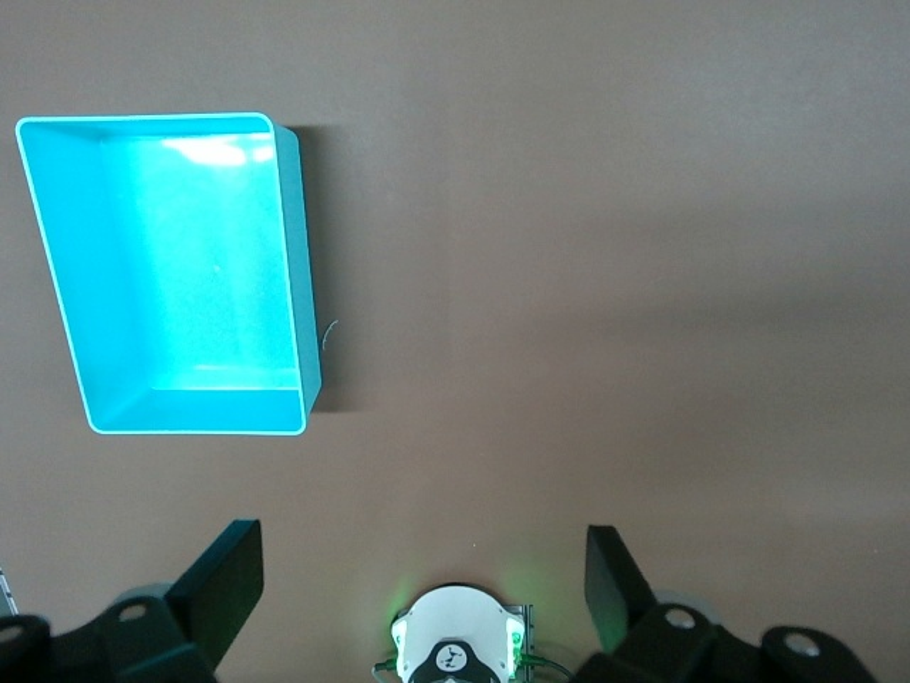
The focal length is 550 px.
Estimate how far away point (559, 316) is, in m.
0.650
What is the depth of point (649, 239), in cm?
61.8
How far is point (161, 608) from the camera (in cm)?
10.6
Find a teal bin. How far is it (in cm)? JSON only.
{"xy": [172, 221], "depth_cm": 62.7}
